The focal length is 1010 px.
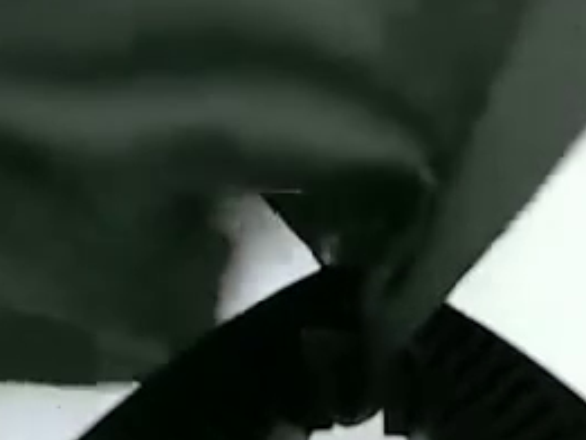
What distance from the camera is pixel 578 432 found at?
101 millimetres

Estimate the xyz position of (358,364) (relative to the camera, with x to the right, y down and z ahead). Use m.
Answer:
(0.008, 0.018, 0.125)

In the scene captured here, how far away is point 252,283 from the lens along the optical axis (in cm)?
17.6

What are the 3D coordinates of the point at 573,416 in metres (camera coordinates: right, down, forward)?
(0.029, 0.020, 0.103)

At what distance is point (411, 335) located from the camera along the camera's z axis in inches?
4.87

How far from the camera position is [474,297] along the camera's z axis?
0.173m

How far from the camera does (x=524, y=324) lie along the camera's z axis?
175 millimetres

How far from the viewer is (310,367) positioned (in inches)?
4.68

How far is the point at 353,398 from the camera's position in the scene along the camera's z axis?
0.412ft

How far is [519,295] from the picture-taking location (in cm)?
17.2

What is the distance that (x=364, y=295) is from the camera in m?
0.132

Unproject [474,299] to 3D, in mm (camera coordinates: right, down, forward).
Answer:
(31, 14, 173)
